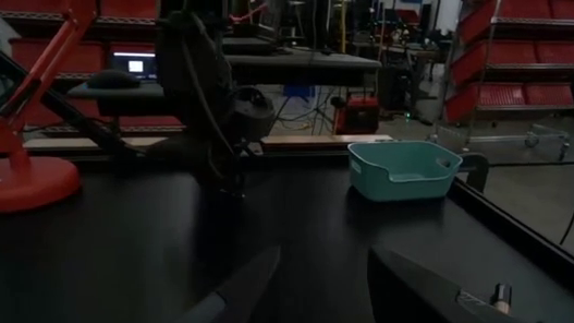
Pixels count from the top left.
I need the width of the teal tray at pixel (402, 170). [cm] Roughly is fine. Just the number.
15
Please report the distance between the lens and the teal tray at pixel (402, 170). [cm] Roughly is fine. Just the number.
59
